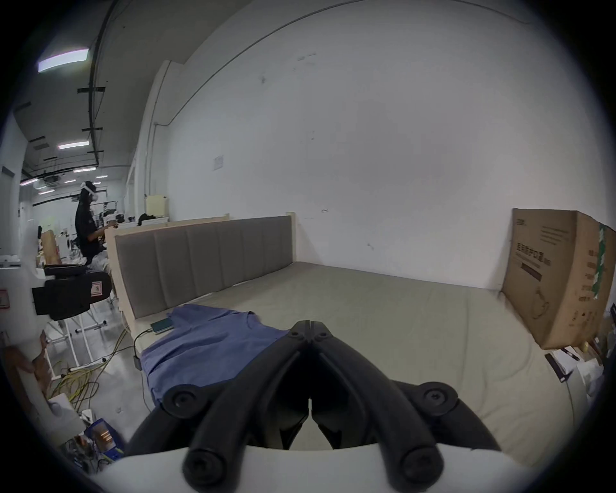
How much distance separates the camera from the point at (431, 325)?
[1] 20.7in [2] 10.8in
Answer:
1
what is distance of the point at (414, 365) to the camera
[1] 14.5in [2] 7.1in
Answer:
1
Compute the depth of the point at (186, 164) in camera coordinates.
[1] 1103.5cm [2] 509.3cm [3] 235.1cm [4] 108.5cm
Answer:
3
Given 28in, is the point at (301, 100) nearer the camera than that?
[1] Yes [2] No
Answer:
2
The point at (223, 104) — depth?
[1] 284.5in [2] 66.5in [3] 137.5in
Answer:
2
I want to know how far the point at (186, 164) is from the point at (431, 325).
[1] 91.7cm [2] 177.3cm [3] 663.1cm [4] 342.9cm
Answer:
4
